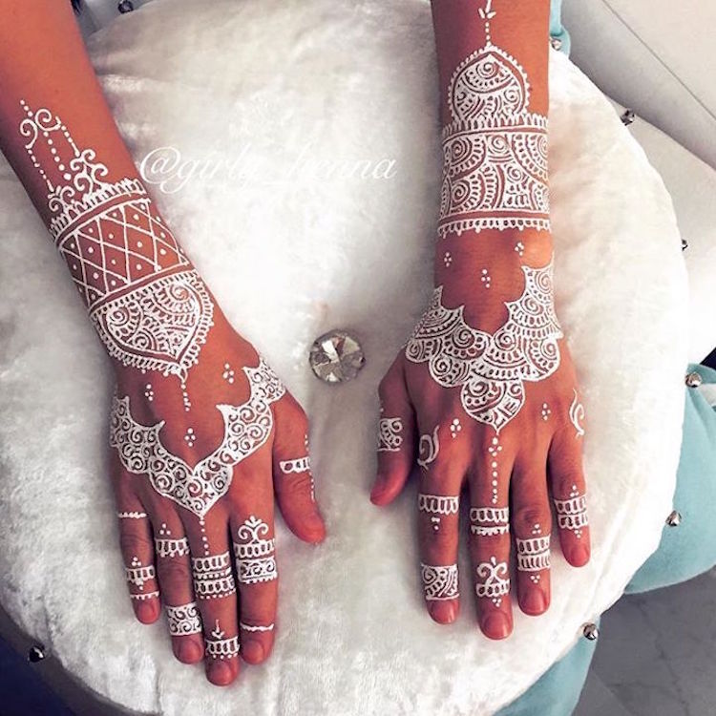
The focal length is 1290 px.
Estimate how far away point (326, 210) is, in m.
0.61
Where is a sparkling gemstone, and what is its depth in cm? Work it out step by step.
Position in the image: (336, 357)
Endpoints: (310, 354), (365, 359)
Apparent size = √((365 − 310)² + (359 − 354)²) = 55 px
True size ≈ 2.6 cm
Distance = focal length × true size / apparent size = 1290 × 2.6 / 55 = 61.0 cm
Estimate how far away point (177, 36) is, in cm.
63.0
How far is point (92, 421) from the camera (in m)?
0.60
